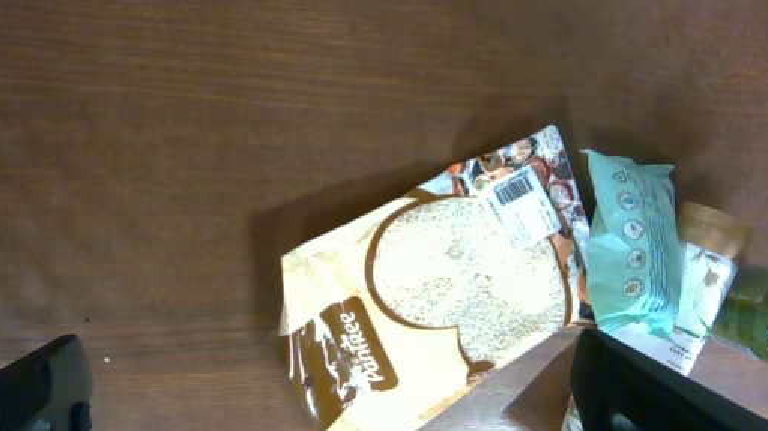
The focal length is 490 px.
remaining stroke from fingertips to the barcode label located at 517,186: 0.23m.
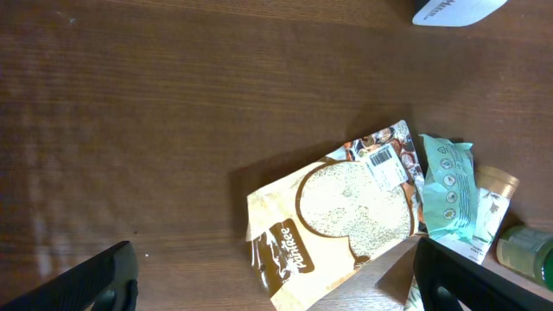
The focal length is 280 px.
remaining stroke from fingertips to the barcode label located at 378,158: 0.23m.
